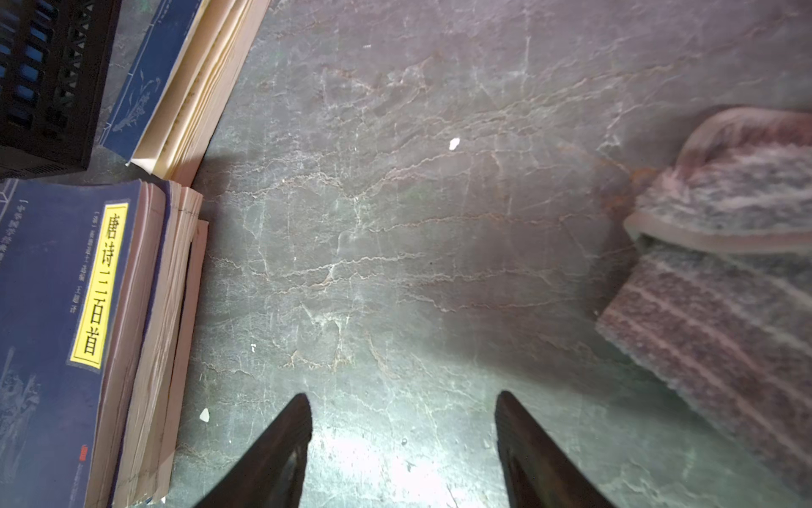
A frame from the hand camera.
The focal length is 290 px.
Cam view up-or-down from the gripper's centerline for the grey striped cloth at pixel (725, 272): Up.
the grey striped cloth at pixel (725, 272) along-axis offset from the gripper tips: 1.0 inches.
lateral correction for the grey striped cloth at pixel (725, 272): 4.6 inches right.
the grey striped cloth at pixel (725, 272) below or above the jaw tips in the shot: Above.
